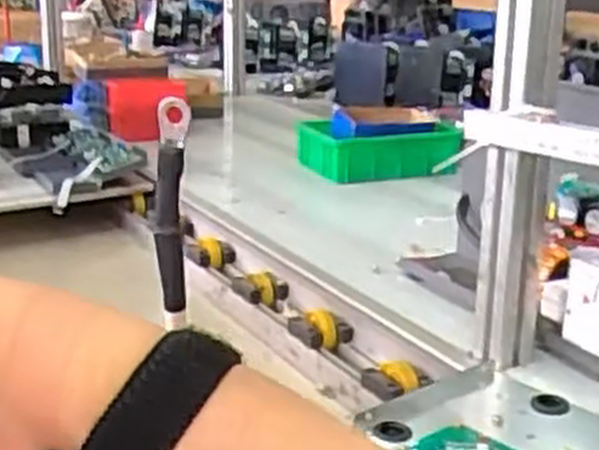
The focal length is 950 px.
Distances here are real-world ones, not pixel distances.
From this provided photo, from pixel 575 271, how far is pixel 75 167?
0.975 meters

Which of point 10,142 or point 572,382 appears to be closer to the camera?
point 572,382

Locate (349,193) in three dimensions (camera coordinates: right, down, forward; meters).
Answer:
(0.080, -0.050, 1.544)

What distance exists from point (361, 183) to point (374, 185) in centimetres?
2.6

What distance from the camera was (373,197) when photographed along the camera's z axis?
152.1cm

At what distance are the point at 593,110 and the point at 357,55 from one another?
4.819 ft

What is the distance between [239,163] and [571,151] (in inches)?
42.40

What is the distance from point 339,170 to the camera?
1605mm

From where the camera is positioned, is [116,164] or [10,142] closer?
[116,164]

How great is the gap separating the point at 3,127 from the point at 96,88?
0.247 m

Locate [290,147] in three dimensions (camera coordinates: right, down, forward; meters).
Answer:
(-0.017, -0.156, 1.932)

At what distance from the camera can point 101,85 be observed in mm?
1857

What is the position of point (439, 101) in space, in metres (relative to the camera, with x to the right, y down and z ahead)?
(0.292, -0.259, 2.021)

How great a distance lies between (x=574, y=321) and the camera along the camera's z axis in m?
0.888

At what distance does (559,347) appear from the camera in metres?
0.899

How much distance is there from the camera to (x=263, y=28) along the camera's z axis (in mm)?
2873

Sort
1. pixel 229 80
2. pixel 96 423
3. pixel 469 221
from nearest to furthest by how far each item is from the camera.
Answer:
pixel 96 423 < pixel 469 221 < pixel 229 80

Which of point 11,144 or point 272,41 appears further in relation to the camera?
point 272,41

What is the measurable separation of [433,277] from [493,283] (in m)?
0.244

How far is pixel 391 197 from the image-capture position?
1.490m

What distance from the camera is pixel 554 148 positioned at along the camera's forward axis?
0.759 m

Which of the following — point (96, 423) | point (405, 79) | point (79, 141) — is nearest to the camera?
point (96, 423)

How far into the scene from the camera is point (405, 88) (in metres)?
2.226
